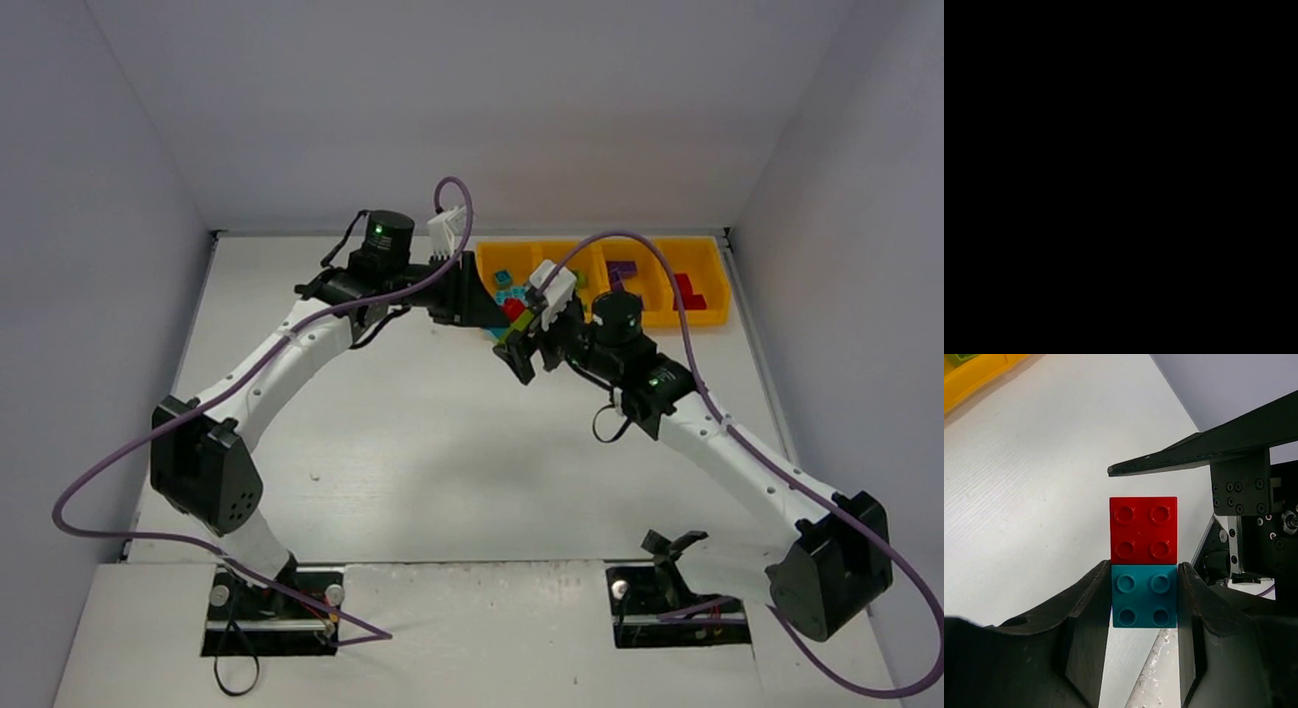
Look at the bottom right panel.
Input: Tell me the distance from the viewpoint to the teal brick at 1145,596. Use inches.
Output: approx. 5.3 inches
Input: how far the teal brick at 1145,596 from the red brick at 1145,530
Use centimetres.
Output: approx. 3.0 centimetres
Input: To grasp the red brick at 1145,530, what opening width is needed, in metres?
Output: approx. 0.030 metres
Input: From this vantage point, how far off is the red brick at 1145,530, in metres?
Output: approx. 0.132 metres
